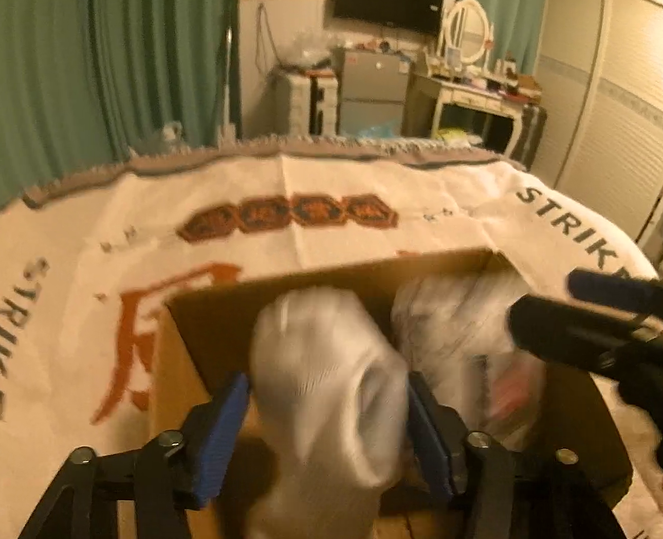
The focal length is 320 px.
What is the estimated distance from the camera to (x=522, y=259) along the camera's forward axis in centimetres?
33.4

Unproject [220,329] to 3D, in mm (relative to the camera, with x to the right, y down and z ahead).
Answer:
(-65, 35, 174)

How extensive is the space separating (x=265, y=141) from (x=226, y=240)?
0.824 feet

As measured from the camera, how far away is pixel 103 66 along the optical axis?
121.9 cm

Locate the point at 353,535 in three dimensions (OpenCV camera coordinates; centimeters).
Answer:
(1.0, 10.2, 9.0)

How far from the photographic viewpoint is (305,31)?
151.2cm

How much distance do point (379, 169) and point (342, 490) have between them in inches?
17.85

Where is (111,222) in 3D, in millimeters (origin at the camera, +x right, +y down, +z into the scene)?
(-275, -65, 327)

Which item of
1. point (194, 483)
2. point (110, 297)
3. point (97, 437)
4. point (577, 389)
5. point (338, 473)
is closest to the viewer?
point (194, 483)

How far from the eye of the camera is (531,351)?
8.9 centimetres

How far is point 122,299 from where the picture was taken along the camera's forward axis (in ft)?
0.859

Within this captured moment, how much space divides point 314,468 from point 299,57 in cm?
179.2

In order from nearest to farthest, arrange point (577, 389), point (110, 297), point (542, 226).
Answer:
1. point (577, 389)
2. point (110, 297)
3. point (542, 226)

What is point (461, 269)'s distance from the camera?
8.10 inches

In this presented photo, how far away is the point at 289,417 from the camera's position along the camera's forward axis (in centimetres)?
10.2

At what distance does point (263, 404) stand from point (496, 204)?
427 millimetres

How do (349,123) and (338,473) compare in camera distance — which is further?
(349,123)

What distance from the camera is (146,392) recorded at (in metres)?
0.206

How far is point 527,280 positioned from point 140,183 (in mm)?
524

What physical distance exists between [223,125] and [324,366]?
6.622 ft

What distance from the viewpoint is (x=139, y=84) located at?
1.452 meters

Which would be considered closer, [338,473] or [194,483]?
[194,483]

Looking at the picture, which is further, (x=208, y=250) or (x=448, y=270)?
(x=208, y=250)
